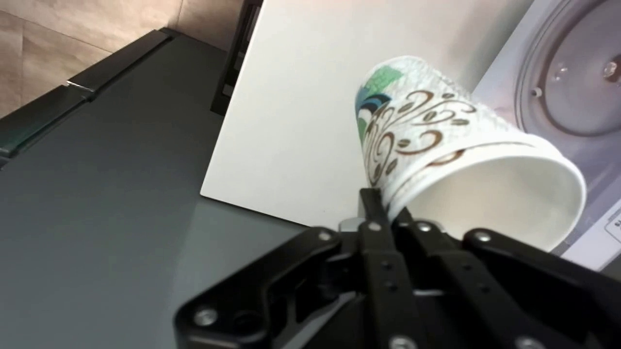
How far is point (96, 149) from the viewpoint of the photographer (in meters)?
0.563

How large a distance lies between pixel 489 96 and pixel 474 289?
435 millimetres

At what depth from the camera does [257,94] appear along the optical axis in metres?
0.485

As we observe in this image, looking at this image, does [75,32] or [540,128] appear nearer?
[540,128]

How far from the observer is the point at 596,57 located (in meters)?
0.431

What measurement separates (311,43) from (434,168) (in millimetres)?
361

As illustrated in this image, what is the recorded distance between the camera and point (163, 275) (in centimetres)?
43.7

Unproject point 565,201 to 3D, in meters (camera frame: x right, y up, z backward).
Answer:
(0.115, -0.011, -0.162)

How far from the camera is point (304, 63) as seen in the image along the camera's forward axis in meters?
0.468

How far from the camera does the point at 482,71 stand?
1.601 ft

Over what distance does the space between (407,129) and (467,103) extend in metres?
0.031

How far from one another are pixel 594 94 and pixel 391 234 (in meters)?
0.483

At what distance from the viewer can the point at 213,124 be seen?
0.767 meters

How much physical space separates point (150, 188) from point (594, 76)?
0.620 m

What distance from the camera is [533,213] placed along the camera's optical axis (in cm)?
17.6

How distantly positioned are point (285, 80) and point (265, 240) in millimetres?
244

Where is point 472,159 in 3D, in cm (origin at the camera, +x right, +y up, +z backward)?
(6.1, 0.7, -13.5)

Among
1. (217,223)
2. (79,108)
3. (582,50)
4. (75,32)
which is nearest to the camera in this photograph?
(582,50)

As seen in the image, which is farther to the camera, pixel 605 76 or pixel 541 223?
pixel 605 76

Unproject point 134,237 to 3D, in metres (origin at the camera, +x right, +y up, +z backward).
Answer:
(-0.230, -0.079, -0.462)

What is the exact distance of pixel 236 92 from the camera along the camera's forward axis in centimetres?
48.3

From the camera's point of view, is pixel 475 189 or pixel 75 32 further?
pixel 75 32

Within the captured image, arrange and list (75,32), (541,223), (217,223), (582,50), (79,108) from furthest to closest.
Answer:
1. (75,32)
2. (79,108)
3. (217,223)
4. (582,50)
5. (541,223)
